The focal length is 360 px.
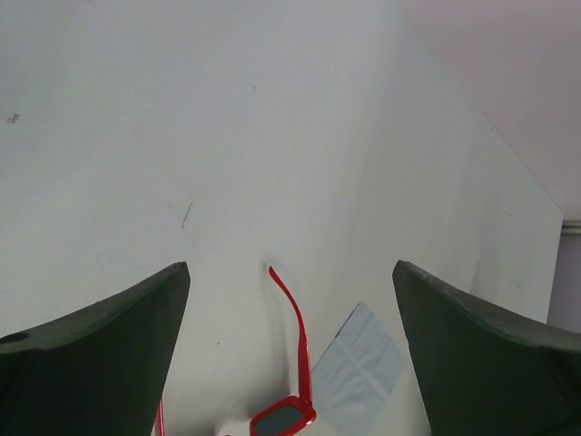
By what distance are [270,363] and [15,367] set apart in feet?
1.09

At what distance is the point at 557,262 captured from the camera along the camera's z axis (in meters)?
0.89

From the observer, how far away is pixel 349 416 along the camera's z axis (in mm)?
433

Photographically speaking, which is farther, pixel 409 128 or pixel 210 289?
pixel 409 128

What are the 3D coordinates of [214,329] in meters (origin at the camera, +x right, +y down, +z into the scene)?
(-0.073, 0.100, 0.328)

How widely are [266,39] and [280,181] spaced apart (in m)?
0.14

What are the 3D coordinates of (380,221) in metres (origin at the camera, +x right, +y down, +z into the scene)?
(0.114, 0.001, 0.465)

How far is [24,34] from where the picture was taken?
244mm

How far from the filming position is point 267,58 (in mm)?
361

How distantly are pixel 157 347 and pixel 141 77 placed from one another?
0.815 ft

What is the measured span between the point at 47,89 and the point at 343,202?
302 mm

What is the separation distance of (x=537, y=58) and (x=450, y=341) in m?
0.56

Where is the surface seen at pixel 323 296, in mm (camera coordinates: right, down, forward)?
(34, 87, 407)

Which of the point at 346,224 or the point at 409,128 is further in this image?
the point at 409,128

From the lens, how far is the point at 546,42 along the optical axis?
0.46m

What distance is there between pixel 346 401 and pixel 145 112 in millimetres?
387

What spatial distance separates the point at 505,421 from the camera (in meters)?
0.07

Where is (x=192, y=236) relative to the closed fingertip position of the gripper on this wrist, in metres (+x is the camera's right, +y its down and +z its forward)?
(-0.088, -0.004, 0.165)

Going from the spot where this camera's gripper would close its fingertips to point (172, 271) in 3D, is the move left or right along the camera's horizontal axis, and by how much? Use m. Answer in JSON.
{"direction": "left", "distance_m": 0.044}

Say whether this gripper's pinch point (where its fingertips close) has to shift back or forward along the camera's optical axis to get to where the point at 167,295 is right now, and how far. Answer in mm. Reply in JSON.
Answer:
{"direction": "back", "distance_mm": 24}

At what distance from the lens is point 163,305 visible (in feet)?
0.40

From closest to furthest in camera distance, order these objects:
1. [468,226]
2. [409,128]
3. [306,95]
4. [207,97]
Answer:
[207,97] < [306,95] < [409,128] < [468,226]

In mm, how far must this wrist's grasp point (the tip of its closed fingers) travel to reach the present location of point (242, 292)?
208

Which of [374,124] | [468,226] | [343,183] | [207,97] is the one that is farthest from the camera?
[468,226]

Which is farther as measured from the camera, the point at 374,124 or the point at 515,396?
the point at 374,124

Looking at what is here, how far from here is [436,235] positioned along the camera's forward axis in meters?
0.54

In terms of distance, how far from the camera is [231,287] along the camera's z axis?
33.8cm
